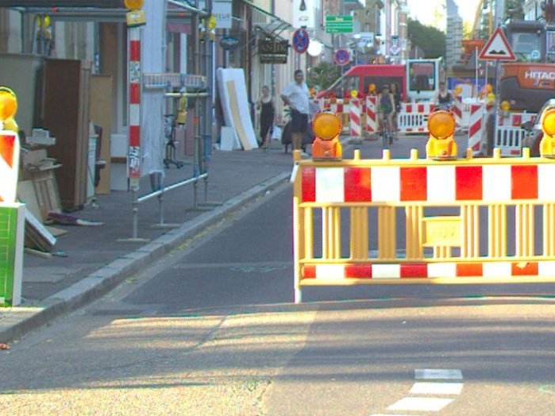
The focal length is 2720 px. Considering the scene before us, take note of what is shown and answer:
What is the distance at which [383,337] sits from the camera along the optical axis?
17.4 metres

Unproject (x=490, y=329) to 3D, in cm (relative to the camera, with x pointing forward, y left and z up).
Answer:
(1768, -139, -79)

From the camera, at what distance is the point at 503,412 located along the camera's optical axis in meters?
13.0

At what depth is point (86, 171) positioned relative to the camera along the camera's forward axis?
3146cm

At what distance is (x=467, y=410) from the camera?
13.2 metres

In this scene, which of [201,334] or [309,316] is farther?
[309,316]

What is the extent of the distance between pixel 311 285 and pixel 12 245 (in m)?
4.40

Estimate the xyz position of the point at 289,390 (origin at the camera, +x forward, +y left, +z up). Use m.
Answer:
(14.12, -0.06, -0.94)

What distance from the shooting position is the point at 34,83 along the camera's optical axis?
31465mm

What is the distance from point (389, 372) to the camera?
49.3 feet

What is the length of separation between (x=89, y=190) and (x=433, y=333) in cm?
1431

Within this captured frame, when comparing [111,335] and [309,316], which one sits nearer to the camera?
[111,335]

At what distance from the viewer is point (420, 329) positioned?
1797 centimetres

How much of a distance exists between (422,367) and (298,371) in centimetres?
74

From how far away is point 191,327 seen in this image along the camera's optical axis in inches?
734

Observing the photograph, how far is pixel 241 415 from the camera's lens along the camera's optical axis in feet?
42.4

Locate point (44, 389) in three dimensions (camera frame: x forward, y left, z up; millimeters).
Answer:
(14329, 1219, -941)

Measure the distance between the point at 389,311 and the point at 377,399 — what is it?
19.8 ft

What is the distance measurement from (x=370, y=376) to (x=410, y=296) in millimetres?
5961

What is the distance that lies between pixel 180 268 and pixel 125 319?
508 centimetres
